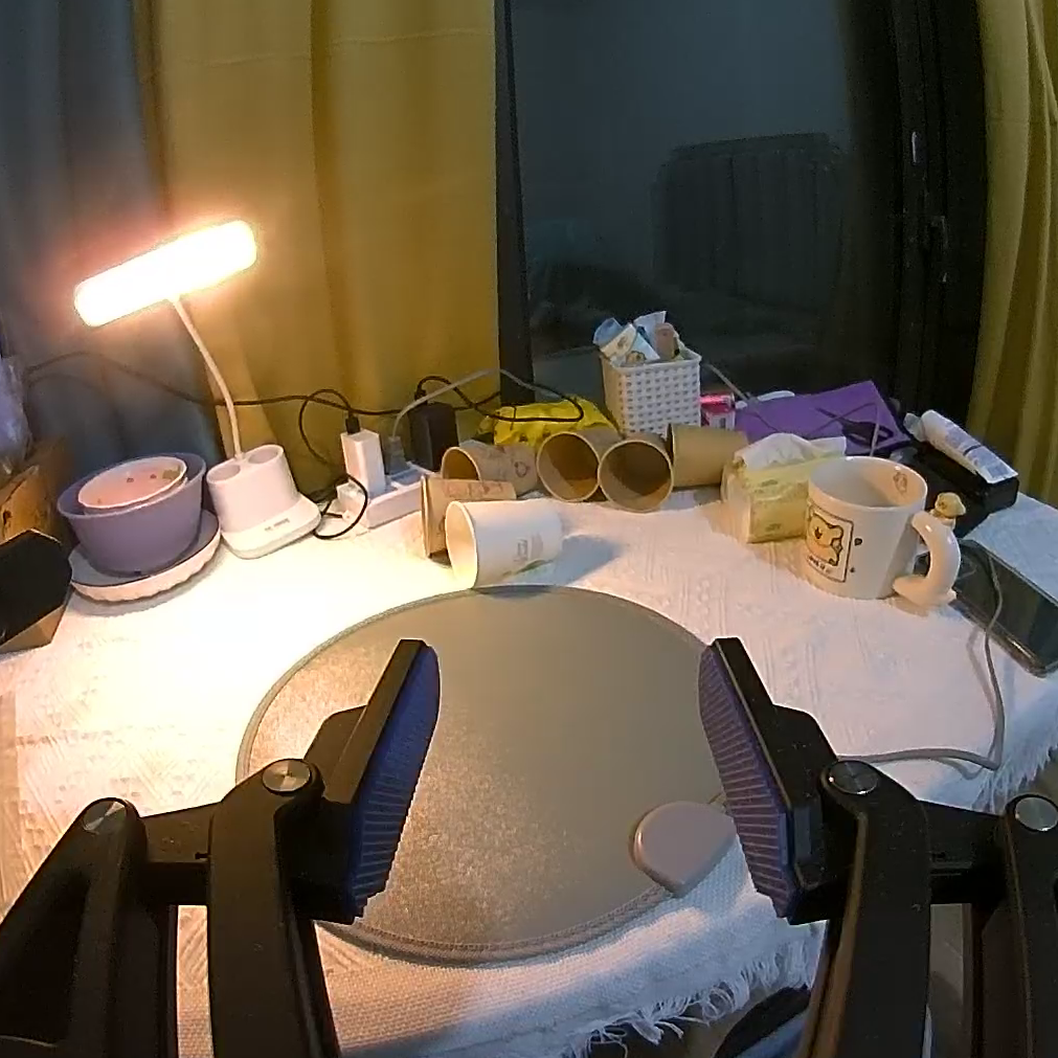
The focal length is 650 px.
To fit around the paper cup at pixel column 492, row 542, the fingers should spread 0.06 m.
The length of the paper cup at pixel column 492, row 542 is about 0.10 m.
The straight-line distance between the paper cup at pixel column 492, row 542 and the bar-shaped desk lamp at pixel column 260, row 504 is 0.28 m.
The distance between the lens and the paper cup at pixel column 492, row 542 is 0.50 m.
